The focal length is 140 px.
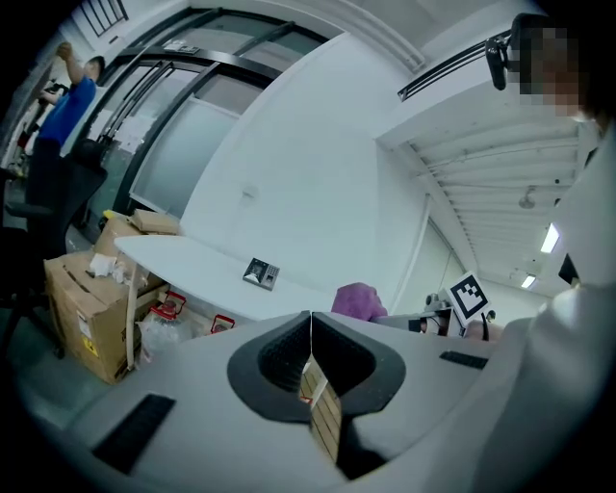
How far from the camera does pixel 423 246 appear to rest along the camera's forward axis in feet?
6.738

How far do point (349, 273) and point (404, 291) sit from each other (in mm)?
1317

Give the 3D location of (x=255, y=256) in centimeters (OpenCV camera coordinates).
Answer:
(-40.7, 8.3, 106.6)

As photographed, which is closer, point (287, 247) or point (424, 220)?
point (287, 247)

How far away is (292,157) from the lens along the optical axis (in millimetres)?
1069

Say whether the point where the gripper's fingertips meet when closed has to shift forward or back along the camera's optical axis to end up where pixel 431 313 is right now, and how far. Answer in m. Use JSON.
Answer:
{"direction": "forward", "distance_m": 0.057}

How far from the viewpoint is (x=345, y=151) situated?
121.7 cm

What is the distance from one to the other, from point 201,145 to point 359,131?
5.315 feet

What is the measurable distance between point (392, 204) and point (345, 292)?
1.628m

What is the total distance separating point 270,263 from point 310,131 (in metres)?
1.190

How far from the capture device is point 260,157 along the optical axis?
0.988m

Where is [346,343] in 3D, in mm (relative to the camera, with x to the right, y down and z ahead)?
(21, 55, 72)

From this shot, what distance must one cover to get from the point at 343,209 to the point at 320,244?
38.3 centimetres

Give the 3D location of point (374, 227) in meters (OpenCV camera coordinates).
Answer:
(0.685, -0.188, 1.429)

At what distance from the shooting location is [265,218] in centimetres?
106.1

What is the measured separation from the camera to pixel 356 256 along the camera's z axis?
1.387 metres

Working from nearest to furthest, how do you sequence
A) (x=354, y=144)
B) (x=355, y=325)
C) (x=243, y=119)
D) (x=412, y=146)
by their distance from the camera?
(x=355, y=325) → (x=243, y=119) → (x=354, y=144) → (x=412, y=146)

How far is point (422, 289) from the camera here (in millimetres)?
2204

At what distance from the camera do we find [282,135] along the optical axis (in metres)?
1.018

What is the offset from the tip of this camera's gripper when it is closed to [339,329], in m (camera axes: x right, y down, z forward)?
(0.011, -0.002, -0.029)

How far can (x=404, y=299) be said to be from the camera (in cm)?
201.6

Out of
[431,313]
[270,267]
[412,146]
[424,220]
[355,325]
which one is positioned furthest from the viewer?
[424,220]

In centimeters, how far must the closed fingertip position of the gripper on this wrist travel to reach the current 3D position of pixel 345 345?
3.9

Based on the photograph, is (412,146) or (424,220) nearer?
(412,146)

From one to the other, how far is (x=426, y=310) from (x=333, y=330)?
250 millimetres

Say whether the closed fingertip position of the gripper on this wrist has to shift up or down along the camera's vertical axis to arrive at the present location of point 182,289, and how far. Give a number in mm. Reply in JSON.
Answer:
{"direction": "down", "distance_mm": 83}

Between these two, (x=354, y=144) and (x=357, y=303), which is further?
(x=354, y=144)
